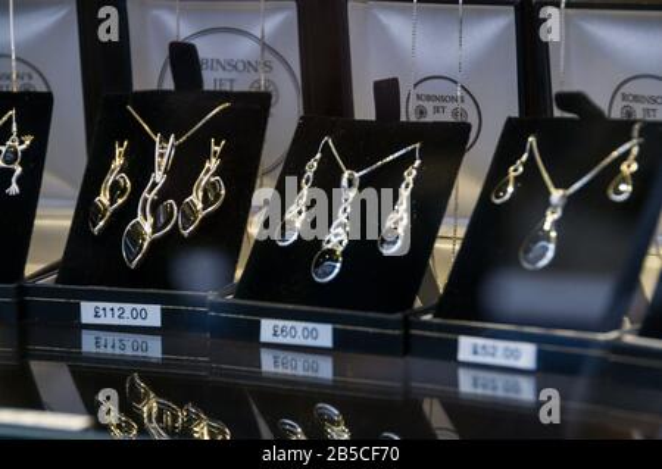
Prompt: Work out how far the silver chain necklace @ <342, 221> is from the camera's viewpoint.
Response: 0.696 meters

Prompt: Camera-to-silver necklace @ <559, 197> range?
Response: 0.657 meters

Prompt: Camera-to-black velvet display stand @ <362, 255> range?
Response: 0.685 meters

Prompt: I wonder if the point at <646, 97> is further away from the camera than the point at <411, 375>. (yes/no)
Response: Yes

